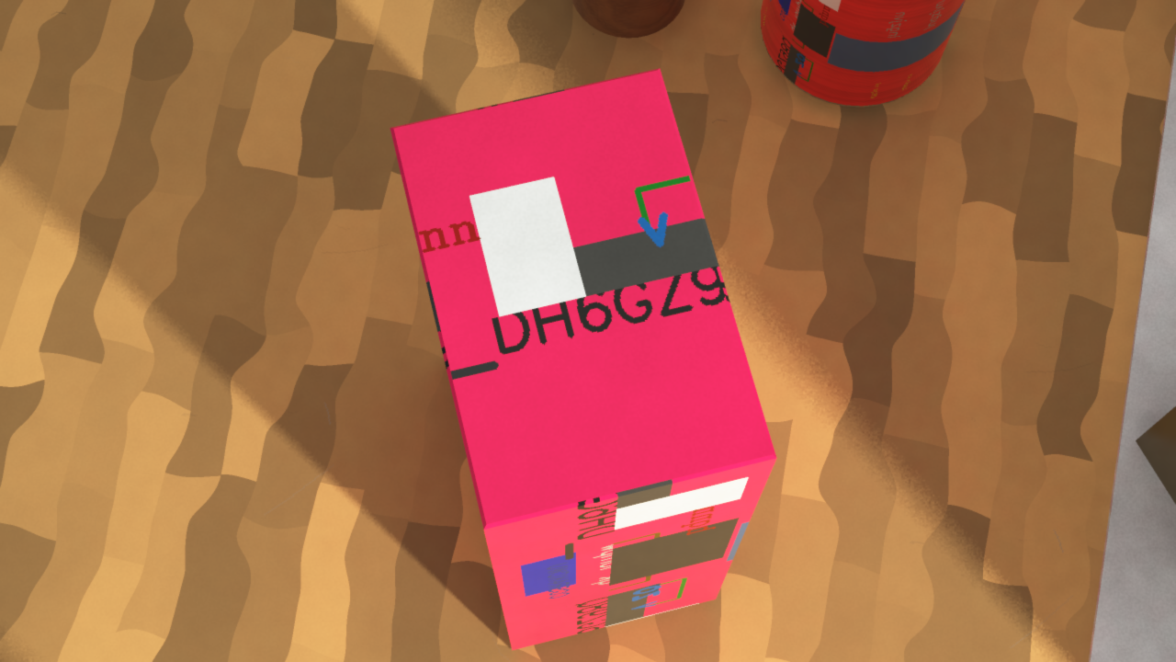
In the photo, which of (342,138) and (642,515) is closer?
(642,515)

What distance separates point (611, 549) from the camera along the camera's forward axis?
1.315 feet

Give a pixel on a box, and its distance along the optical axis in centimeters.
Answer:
(587, 352), 36.2 centimeters

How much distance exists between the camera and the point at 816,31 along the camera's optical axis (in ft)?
1.74

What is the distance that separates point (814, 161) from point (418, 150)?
219 millimetres

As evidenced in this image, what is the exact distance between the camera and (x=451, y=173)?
37.7 centimetres

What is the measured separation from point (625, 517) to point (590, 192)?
7.5 cm

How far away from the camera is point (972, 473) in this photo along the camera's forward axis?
0.53 metres

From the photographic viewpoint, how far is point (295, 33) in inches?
22.79

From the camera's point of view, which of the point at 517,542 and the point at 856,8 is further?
the point at 856,8

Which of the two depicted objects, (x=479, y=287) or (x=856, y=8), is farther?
(x=856, y=8)

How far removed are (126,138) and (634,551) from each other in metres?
0.26

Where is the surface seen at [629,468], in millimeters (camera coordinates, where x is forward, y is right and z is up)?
(353, 9, -30)

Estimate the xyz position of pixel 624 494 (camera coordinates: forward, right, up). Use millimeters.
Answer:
(352, 8, -35)

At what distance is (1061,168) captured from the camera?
0.56 meters

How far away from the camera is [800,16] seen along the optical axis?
53.1cm

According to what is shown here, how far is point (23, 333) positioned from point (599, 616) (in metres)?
0.21

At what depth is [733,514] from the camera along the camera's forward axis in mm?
398
